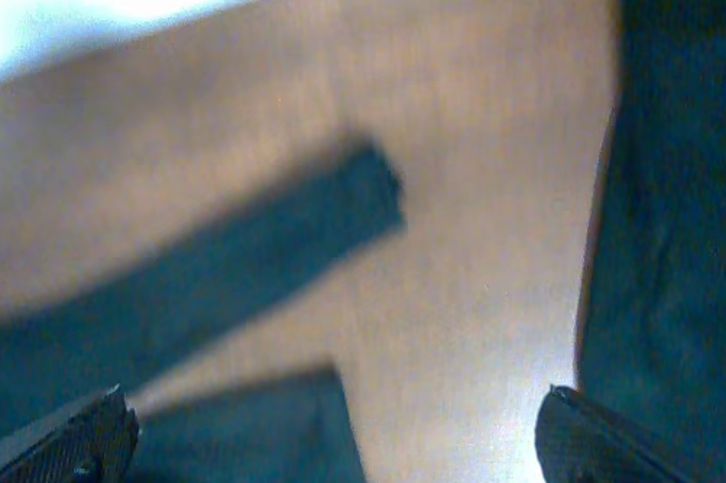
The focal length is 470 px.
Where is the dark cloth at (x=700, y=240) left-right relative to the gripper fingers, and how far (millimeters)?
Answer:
222 mm to the right, more or less.
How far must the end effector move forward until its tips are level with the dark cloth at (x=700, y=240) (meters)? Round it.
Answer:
That'd be 0.19 m.
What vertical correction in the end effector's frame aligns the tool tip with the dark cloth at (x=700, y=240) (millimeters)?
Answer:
You'd move 48 mm down.
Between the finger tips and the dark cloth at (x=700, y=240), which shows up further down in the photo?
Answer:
In the photo, the finger tips appear further down.
